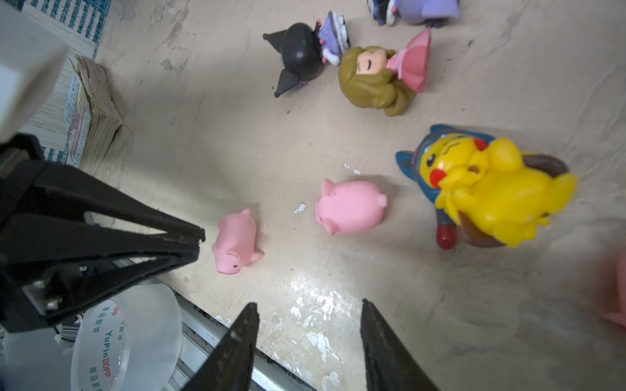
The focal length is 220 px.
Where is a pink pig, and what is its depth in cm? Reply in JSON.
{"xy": [350, 207], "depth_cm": 13.1}
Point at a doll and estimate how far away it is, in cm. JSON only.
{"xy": [381, 75], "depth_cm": 12.7}
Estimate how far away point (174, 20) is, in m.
0.327
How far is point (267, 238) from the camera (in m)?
0.187
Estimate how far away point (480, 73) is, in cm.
13.1
